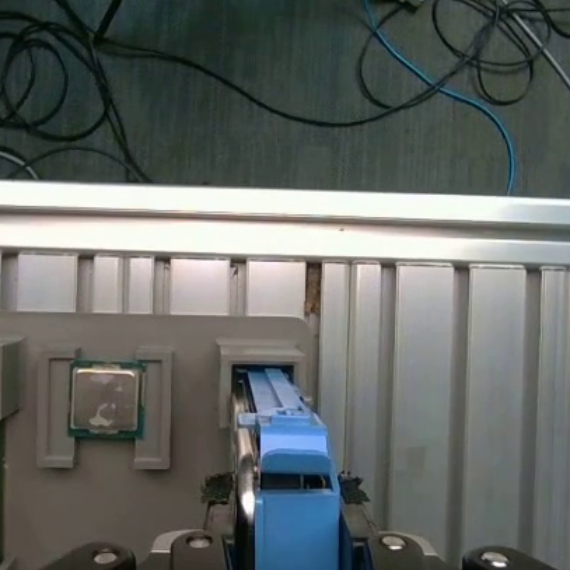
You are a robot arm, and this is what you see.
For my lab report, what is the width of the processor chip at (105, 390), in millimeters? 34mm
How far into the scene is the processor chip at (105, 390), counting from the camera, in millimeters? 267mm
